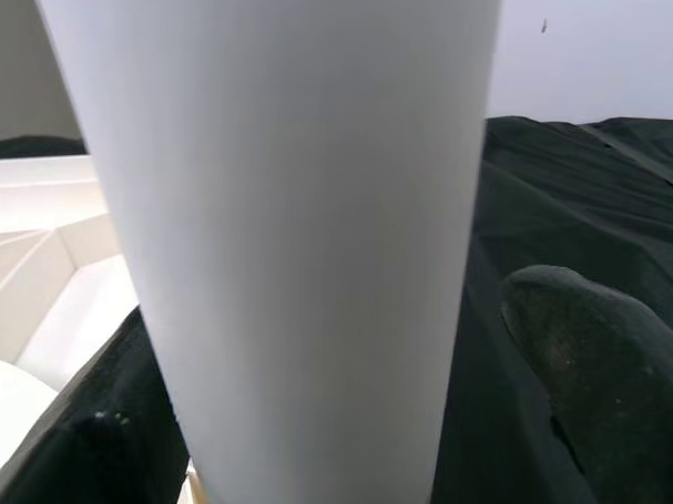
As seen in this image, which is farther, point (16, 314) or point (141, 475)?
point (16, 314)

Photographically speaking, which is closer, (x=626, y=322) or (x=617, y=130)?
(x=626, y=322)

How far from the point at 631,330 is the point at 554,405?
0.023m

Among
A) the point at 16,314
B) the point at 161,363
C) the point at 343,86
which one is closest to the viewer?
the point at 343,86

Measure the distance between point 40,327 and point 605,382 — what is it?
234 millimetres

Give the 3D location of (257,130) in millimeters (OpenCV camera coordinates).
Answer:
(-7, -11, 41)

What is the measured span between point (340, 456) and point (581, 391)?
0.043 meters

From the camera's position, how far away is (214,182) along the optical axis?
4.4 centimetres

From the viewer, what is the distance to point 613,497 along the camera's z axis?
6.6 centimetres

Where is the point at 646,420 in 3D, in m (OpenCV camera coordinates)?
(0.043, 0.023, 0.061)

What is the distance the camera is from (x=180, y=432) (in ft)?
0.222

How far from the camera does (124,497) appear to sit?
6.1 centimetres

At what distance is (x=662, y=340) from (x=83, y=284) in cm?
25.3

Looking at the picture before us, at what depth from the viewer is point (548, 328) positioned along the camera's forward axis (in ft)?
0.273

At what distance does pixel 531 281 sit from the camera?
88 mm

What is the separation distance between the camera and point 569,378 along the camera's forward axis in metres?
0.077

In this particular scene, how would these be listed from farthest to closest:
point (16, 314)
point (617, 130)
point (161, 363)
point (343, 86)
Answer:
point (617, 130) → point (16, 314) → point (161, 363) → point (343, 86)

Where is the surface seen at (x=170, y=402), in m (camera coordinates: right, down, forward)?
(-0.024, 0.022, 0.065)

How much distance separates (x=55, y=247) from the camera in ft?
0.789

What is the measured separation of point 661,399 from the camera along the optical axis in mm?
60

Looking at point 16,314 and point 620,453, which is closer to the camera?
point 620,453

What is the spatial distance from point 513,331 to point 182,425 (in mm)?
67
